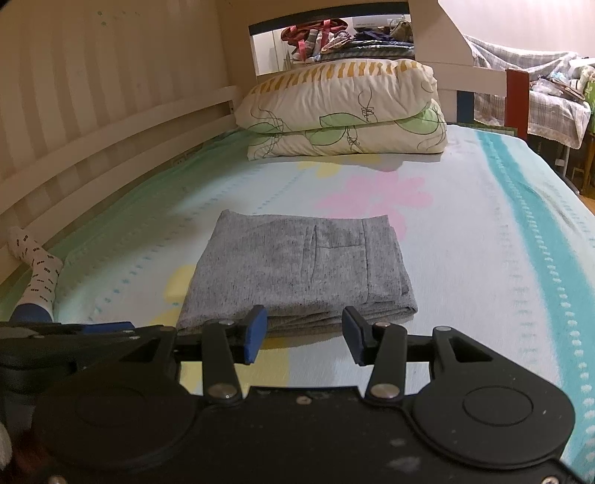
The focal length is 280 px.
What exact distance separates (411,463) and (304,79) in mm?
951

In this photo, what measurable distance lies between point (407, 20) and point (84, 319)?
192.4 centimetres

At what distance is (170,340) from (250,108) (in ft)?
3.086

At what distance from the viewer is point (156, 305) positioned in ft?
1.341

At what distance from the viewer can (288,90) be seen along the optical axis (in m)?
0.804

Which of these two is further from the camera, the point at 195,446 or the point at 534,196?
the point at 534,196

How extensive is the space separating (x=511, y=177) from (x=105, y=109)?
1289mm

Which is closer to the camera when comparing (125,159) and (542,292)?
(542,292)

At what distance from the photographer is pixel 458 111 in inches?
37.73

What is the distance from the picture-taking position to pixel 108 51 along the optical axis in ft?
2.063

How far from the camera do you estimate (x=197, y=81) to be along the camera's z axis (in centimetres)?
107.2

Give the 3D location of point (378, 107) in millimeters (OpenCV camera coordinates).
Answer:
(210, -397, 701)

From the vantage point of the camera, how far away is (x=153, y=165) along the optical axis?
0.929 meters

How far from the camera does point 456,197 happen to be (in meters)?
0.536

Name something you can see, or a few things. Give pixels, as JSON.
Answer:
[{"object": "patterned sock", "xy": [34, 271]}]

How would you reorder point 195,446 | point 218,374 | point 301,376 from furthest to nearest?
point 301,376, point 218,374, point 195,446

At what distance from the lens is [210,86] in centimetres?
115.0

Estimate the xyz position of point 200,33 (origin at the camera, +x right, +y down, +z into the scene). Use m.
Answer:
(-0.504, -1.043, 0.998)
